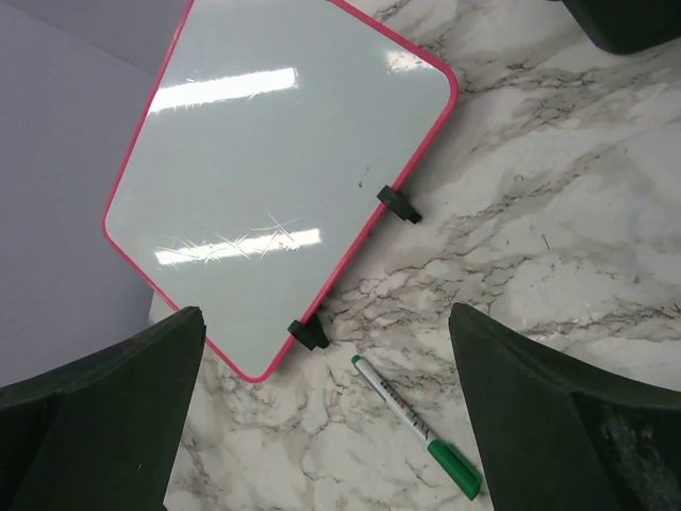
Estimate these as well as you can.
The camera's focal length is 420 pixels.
Operator: I want the depth gap: how far behind the point at <482, 174> is the point at <137, 80>? Measure in centimeters. Reply in plain English.
Robot: The camera's distance to the point at <137, 80> is greater than its distance to the point at <482, 174> by 50.0 centimetres.
Operator: What's the extra depth of the point at <292, 260> beyond the point at <605, 332>? Measure in centimeters. Reply in plain English.
Robot: The depth of the point at <292, 260> exceeds that of the point at <605, 332> by 15.7 centimetres.
Operator: Is the camera more than 10 centimetres away from the point at <650, 18>?
Robot: yes
Operator: I want to know how far the point at <504, 270> is from the camera. Measure in centimeters. Reply in plain English.
Robot: From where the picture was taken, the point at <504, 270> is about 28.9 centimetres away.
Operator: Give the depth of the point at <281, 406> relative to the camera. Measure in centimeters. Reply in plain English.
Robot: The depth of the point at <281, 406> is 43.5 centimetres.
Operator: Measure the point at <482, 174> to the point at <281, 406>, straight line. Measure in centimeters. Reply in plain English.
Robot: Measured point to point, the point at <482, 174> and the point at <281, 406> are 30.1 centimetres apart.
